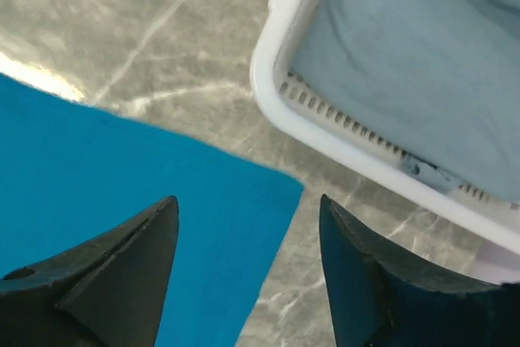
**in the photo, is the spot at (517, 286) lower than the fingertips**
yes

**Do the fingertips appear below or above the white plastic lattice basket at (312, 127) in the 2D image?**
below

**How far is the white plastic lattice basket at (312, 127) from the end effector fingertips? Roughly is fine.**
4 in

